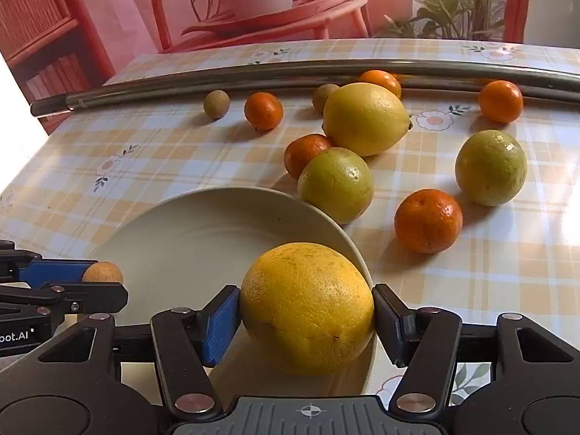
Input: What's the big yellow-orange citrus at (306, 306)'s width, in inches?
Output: About 1.6 inches, judging by the image.
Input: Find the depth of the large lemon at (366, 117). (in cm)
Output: 25.0 centimetres or so.
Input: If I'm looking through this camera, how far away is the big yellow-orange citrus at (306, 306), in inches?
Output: The camera is 4.5 inches from the big yellow-orange citrus at (306, 306).
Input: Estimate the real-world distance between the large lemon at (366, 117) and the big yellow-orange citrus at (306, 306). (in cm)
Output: They're about 16.9 centimetres apart.
